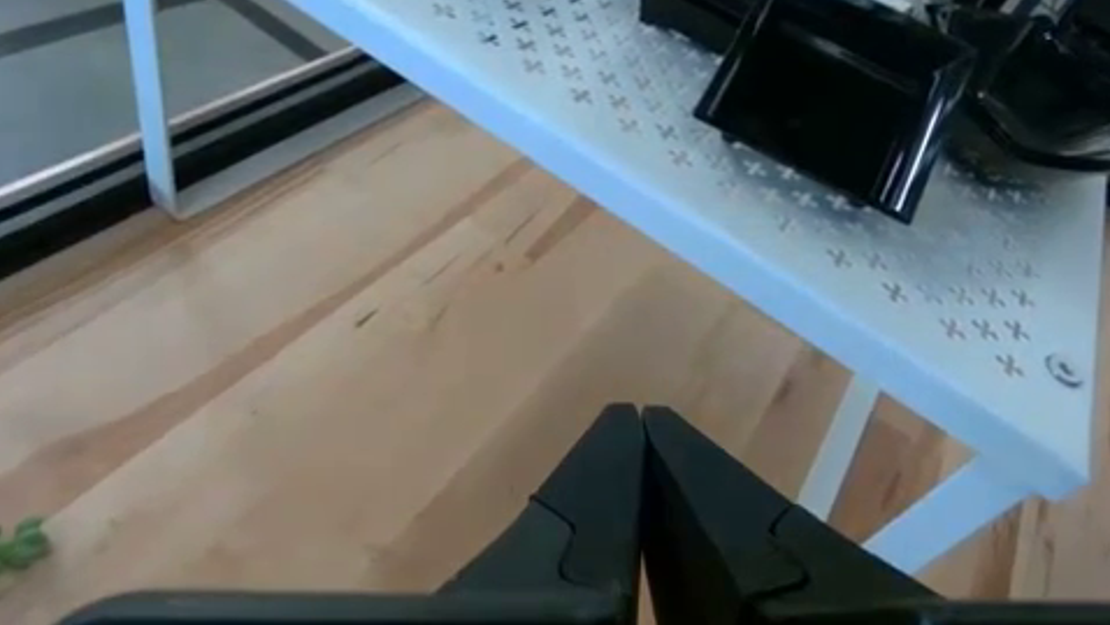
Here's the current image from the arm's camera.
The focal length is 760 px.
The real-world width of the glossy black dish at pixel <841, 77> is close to 2.4 inches.
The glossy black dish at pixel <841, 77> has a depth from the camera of 8.4 inches.
